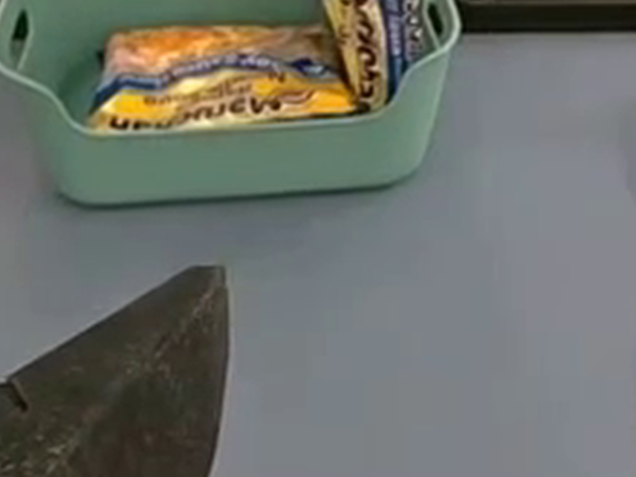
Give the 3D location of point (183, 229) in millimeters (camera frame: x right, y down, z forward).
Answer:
(-59, -5, 429)

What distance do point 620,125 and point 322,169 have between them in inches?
6.69

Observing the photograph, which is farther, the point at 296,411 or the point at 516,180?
the point at 516,180

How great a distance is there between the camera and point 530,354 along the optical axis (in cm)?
37.1

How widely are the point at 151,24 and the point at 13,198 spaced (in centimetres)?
12.0

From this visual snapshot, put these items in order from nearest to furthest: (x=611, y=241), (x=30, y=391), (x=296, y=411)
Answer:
(x=30, y=391)
(x=296, y=411)
(x=611, y=241)

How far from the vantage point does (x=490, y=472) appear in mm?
331

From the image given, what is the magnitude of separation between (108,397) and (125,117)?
1.202 feet

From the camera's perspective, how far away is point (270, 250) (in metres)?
0.42

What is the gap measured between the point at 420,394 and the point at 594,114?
0.21 metres

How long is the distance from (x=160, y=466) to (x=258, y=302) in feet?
1.02

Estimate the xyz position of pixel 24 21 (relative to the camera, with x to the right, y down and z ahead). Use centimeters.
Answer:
(-14.0, -10.5, 45.6)

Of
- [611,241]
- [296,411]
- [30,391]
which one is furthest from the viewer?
[611,241]

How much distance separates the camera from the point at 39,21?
46.8 cm

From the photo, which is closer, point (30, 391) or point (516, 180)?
point (30, 391)

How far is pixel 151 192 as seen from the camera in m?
0.43

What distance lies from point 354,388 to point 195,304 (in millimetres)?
271

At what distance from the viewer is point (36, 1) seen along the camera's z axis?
1.536ft

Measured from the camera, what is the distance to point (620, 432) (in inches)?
13.45

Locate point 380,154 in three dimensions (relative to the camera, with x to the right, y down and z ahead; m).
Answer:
(0.029, -0.039, 0.426)

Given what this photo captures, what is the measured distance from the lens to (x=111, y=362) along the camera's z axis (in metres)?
0.08

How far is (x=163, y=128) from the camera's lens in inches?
16.26
